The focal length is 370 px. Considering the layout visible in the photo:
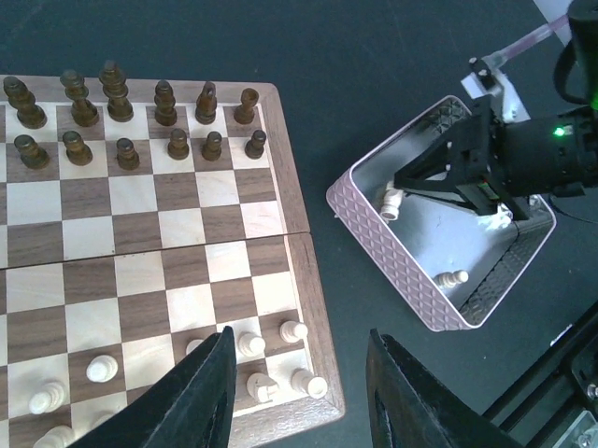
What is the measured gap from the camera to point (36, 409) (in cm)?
19.1

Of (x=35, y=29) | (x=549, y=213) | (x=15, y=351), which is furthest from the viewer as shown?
(x=549, y=213)

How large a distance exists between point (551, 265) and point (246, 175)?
36.2cm

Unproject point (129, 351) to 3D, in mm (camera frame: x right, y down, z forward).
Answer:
(-111, 81, 236)

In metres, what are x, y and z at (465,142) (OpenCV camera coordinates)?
(0.123, -0.063, 0.270)

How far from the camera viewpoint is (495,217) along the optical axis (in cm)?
40.2

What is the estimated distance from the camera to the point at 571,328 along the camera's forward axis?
397mm

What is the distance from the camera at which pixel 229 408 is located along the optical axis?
89 mm

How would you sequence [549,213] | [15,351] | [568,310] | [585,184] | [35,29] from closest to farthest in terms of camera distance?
[15,351] → [585,184] → [35,29] → [549,213] → [568,310]

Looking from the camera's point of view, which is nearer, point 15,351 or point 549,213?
point 15,351

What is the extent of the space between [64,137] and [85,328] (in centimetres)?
12.5

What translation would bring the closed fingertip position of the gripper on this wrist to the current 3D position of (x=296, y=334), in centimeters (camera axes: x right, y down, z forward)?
(-0.3, 4.3, 16.4)

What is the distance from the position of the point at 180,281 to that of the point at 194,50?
0.224 meters

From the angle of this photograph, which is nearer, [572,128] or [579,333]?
[572,128]

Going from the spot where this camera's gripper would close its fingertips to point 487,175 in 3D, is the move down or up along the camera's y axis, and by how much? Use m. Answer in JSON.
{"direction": "up", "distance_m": 0.068}

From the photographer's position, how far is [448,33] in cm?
47.7

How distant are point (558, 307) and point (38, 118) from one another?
1.695ft

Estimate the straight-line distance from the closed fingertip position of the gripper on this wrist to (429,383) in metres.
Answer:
0.039

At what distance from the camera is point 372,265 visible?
1.115 feet

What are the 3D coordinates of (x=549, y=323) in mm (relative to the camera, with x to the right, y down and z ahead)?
(268, 104, 389)

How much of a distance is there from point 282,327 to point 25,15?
0.332 metres

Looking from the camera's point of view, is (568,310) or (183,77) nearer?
(183,77)

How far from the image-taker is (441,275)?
0.351m

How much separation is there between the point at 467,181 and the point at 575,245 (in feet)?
0.921

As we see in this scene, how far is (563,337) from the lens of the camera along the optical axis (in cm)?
38.9

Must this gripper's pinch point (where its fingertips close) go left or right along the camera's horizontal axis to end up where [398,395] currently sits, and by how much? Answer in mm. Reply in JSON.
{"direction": "right", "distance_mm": 17}

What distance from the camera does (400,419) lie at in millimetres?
65
